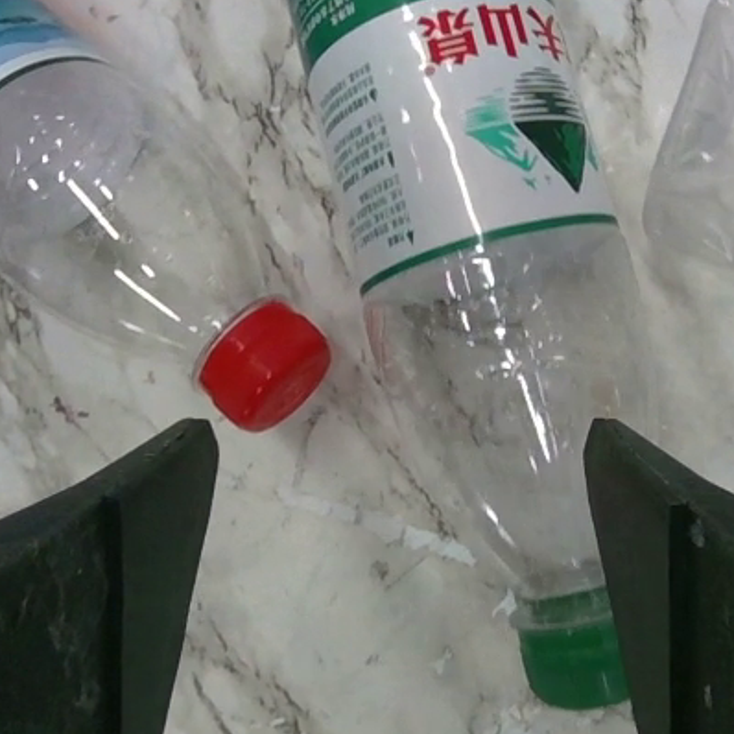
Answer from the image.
1. Suppose the picture is spun 180°: on which side of the bottle at pixel 76,174 does the red cap at pixel 266,362 land, left or right?
left
2. To slide the bottle at pixel 76,174 horizontally in the image until it touches the red cap at pixel 266,362, which way does the bottle at pixel 76,174 move, right or left?
right
